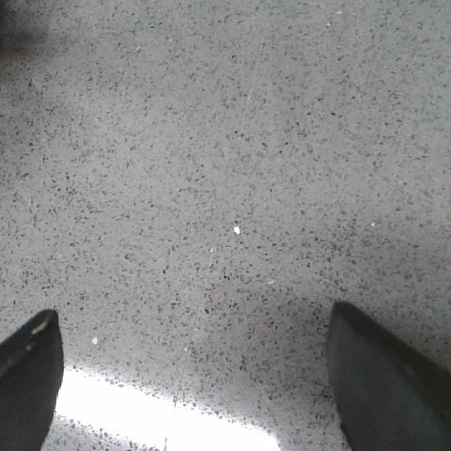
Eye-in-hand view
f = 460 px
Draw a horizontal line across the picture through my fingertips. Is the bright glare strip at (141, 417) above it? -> No.
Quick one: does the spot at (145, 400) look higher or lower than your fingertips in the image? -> Lower.
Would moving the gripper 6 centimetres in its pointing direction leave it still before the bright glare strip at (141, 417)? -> Yes.
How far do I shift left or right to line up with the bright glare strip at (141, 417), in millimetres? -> 35 millimetres left.
